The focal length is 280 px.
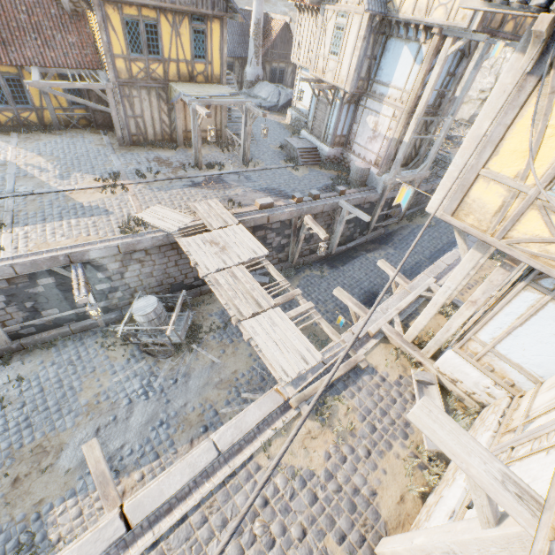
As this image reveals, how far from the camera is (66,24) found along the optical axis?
1436 cm

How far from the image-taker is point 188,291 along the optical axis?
1245 cm

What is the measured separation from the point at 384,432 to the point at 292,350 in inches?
109

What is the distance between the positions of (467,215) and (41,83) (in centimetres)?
1715

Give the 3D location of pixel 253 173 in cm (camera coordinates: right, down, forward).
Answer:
(-132, -560, 1529)

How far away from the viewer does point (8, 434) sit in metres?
8.08

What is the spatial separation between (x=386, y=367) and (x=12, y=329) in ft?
39.6

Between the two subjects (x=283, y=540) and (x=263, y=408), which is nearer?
(x=283, y=540)

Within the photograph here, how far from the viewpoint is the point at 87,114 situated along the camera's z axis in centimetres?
1599

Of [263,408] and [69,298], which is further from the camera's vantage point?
[69,298]

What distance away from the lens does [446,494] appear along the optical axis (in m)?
5.05

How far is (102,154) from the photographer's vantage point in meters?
14.4

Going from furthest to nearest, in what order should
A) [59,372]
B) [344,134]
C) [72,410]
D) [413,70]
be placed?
1. [344,134]
2. [413,70]
3. [59,372]
4. [72,410]

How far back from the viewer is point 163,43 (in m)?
13.6

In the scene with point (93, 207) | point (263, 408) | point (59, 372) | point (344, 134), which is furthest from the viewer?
point (344, 134)

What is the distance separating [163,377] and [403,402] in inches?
303

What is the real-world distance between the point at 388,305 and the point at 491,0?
23.4ft

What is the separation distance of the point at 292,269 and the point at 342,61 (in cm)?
1090

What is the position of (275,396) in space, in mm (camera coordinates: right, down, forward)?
(-53, 2749, 6517)

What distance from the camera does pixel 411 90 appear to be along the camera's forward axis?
13.0m

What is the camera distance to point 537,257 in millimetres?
4766

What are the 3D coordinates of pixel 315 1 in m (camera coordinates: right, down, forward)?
(1.97, -14.53, 14.99)

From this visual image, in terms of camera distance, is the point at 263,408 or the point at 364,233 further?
the point at 364,233
